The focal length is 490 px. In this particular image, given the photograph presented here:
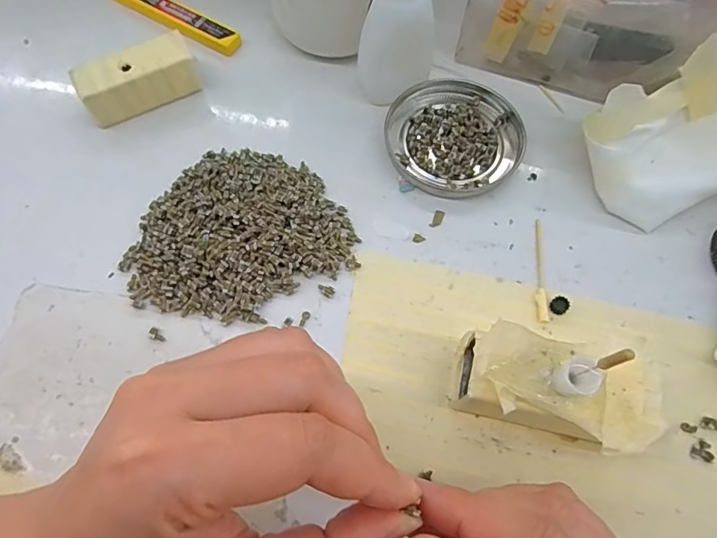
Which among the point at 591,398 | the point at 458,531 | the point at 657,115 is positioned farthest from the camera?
the point at 657,115

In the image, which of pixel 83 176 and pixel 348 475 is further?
pixel 83 176

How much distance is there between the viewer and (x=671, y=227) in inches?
10.77

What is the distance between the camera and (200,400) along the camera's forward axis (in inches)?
5.17

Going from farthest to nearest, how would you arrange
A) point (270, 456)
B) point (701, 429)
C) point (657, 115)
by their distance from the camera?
point (657, 115), point (701, 429), point (270, 456)

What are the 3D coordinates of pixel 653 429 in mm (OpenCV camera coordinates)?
(117, 64, 197)

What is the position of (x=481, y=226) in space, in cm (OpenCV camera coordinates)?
(6.7, -2.3, 27.2)

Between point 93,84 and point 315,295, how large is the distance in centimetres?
16.8

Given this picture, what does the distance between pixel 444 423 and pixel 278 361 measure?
0.116 metres

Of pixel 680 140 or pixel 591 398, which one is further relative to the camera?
pixel 680 140

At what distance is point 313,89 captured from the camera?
310 mm

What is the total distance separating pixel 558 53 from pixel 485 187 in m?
0.093

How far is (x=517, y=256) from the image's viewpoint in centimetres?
26.5

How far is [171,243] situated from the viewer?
252 millimetres

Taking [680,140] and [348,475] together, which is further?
[680,140]

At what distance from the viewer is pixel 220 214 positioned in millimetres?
262

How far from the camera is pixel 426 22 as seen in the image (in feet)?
0.891

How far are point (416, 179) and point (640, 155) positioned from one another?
0.119m

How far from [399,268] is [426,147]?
0.257 feet

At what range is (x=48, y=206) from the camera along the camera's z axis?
27.2 cm

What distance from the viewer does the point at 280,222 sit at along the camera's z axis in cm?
26.0

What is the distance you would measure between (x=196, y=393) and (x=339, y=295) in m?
0.127

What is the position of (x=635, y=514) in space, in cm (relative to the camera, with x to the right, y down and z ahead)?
(12.0, 10.7, 21.5)
